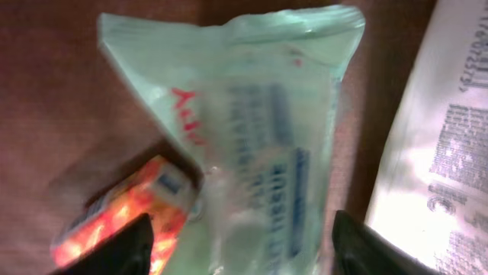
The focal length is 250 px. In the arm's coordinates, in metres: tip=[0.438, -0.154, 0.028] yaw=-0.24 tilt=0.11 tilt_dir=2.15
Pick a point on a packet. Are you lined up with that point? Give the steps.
Packet: pixel (234, 82)
Spot straight below the gripper: (243, 216)
Gap right in the picture ≈ -0.006 m
Gap up in the picture ≈ 0.051 m
Picture right, in the arm's axes = (cos(yaw), sin(yaw)) = (cos(-0.24), sin(-0.24)) = (0.971, -0.238)
Picture up, in the arm's axes = (-sin(yaw), cos(yaw)) = (0.238, 0.971)
Move = gap right × picture right + gap up × picture up = -0.006 × (0.971, -0.238) + 0.051 × (0.238, 0.971) = (0.006, 0.051) m
New position = tip + move = (0.438, -0.154) + (0.006, 0.051) = (0.444, -0.103) m
Distance to move = √(0.006² + 0.051²) = 0.051 m
Lined up (within 0.02 m)? 0.051 ≥ 0.02, so no
